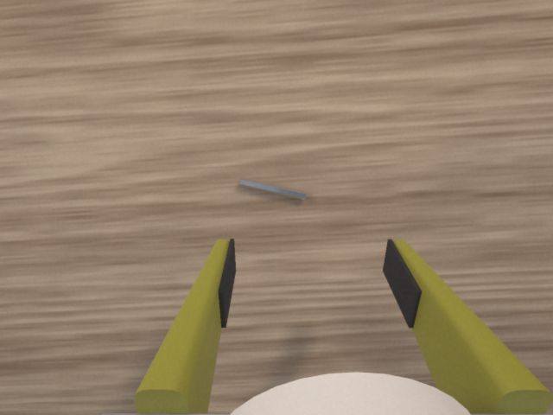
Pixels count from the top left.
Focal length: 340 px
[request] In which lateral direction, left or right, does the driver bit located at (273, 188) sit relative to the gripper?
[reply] left
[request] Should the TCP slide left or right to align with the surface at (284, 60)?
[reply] left
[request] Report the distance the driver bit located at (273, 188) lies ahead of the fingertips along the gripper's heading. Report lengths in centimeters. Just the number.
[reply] 5.2
